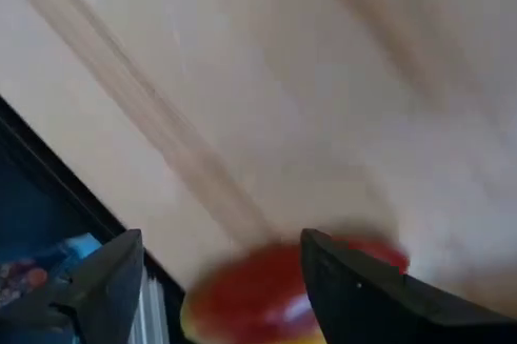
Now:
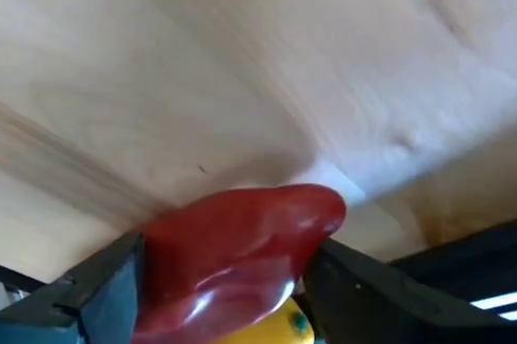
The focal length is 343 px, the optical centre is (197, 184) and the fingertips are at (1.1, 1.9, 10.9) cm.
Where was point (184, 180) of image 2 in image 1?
[292, 222]
